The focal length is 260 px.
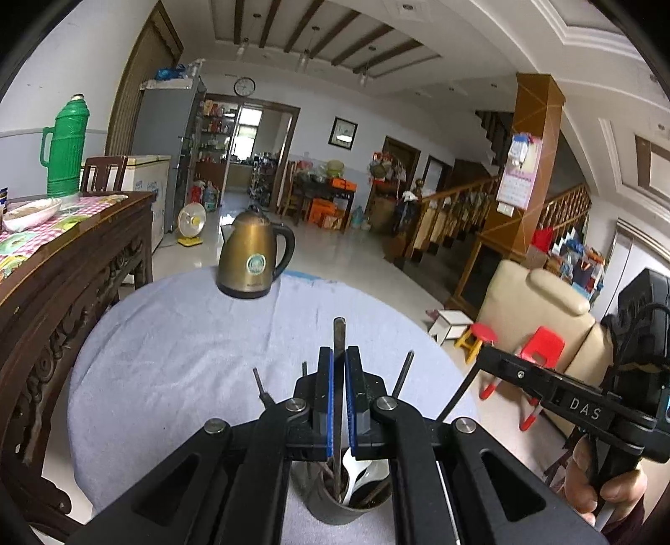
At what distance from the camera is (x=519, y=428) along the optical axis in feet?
3.642

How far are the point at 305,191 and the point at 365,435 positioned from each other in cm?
438.2

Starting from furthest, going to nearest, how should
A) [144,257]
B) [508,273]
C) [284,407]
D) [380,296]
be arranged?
[380,296]
[508,273]
[144,257]
[284,407]

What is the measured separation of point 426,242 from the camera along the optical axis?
330.7cm

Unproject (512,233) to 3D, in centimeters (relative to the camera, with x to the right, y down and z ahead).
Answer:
(152.9, -46.6, 177.9)

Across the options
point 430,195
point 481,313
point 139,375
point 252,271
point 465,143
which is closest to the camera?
point 139,375

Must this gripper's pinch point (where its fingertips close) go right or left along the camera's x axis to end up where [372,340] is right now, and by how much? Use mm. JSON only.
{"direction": "right", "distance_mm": 95}

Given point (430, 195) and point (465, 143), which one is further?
point (465, 143)

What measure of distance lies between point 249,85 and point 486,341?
15.945 feet

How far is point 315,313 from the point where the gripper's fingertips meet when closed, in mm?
549

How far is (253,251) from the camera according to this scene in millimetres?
613

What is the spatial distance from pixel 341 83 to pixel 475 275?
3974mm

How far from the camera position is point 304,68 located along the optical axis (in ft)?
10.023

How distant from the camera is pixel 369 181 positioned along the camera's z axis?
4.783 metres

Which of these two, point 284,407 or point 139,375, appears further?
point 139,375

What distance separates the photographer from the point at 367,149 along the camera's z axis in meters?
4.452

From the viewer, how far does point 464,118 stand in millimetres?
3782

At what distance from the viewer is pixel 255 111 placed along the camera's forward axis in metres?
3.670

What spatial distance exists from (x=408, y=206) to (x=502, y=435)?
2841mm

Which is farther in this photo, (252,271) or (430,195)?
(430,195)

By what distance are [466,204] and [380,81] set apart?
243.9cm

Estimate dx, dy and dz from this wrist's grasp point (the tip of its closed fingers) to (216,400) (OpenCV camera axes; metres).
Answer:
(-0.189, 0.146, 0.225)

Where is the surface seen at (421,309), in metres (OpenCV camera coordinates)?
(0.828, 0.200, 2.343)

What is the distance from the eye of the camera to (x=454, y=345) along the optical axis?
183.4 centimetres

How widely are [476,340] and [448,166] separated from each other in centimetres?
492.0

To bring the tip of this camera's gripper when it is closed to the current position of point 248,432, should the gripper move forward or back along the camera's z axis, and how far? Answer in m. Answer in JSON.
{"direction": "back", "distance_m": 0.064}

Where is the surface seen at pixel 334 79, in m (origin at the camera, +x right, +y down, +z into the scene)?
(0.006, -3.654, 3.413)
